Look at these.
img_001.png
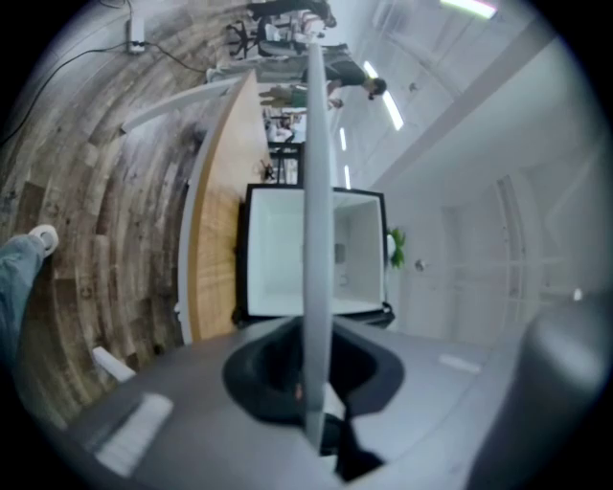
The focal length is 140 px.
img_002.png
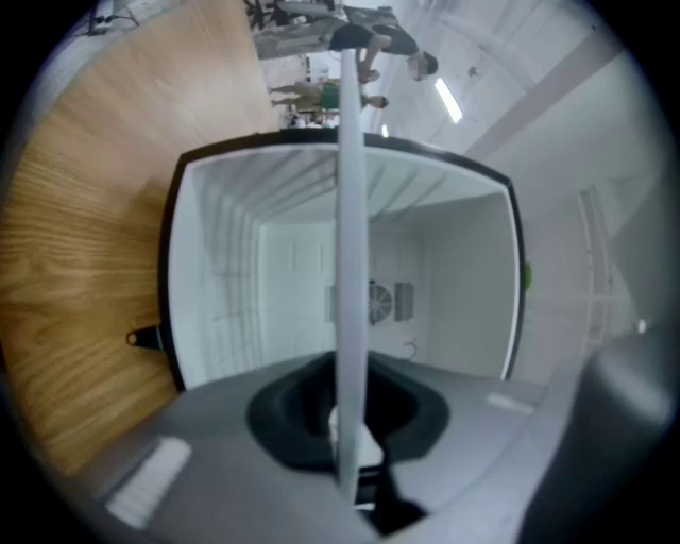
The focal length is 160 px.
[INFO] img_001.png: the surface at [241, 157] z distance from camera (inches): 16
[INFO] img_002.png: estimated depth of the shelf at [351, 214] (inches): 3
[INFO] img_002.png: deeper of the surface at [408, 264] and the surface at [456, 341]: surface at [408, 264]
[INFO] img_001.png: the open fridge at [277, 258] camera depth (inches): 24
